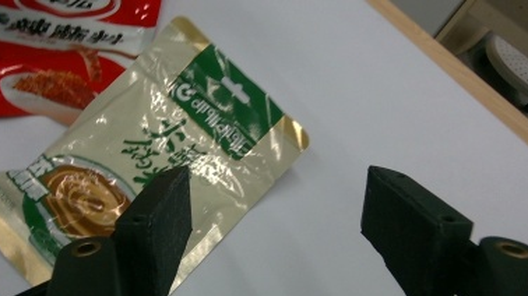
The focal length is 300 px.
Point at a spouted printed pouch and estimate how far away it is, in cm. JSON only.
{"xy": [183, 113], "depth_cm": 21.1}
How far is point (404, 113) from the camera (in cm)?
29.5
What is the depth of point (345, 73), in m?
0.308
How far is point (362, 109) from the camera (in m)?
0.285
